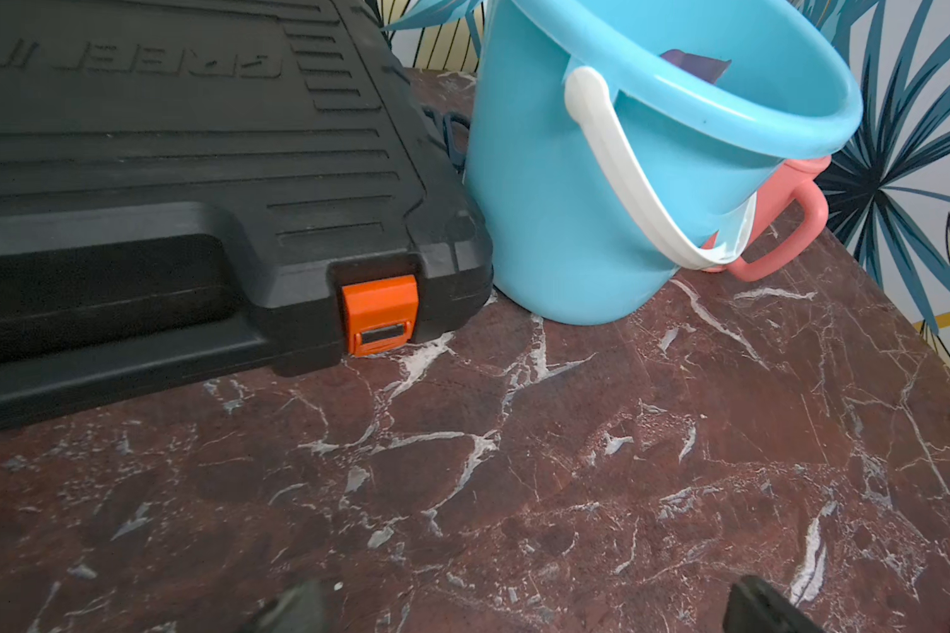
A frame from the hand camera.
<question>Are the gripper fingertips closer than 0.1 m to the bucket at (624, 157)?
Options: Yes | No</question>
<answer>No</answer>
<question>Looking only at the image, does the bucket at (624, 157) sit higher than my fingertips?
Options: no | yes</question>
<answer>yes</answer>
